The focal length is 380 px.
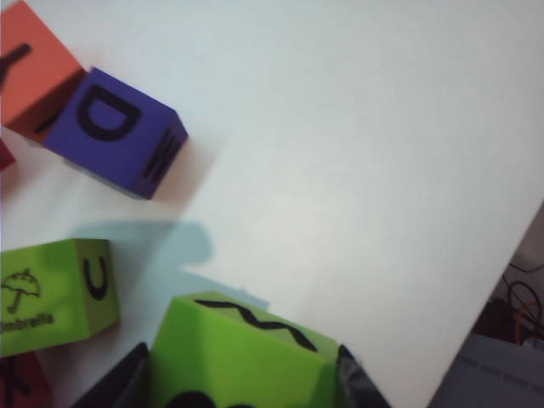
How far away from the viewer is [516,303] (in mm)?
1122

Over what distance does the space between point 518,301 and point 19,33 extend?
1.29m

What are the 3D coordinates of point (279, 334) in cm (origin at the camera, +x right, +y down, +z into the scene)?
(0.0, 3.5, 10.4)

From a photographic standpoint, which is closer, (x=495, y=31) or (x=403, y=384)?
(x=403, y=384)

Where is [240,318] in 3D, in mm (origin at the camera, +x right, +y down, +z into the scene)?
(-11, 31, 105)

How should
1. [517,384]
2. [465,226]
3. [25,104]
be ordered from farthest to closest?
[517,384] > [465,226] > [25,104]

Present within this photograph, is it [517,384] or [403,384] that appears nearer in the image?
[403,384]

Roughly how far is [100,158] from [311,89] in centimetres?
14.3

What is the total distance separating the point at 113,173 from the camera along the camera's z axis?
0.20m

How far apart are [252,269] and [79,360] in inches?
4.64

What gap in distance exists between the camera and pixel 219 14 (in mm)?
264

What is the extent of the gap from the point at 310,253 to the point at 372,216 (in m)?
0.05

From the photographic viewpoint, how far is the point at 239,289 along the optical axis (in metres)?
0.25

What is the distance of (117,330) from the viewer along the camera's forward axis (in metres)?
0.24

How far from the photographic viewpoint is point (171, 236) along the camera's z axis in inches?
9.73

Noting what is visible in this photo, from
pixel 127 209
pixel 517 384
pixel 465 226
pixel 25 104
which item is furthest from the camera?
pixel 517 384

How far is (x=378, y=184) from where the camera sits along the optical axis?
0.26m

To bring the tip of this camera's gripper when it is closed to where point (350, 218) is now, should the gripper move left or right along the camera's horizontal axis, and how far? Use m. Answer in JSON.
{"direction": "right", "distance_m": 0.057}

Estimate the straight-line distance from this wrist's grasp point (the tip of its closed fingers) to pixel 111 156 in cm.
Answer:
14.4

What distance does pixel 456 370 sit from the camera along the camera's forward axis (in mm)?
695

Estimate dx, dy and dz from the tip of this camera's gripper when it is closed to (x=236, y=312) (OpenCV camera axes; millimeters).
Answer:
(-4, -6, 21)

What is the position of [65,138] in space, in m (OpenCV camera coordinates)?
(-0.109, -0.034, 0.198)

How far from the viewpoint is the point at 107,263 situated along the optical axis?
0.23 meters

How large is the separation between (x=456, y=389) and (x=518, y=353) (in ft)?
0.41

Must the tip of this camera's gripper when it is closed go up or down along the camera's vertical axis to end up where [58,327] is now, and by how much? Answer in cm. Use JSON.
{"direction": "down", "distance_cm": 2.2}

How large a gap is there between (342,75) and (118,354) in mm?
233
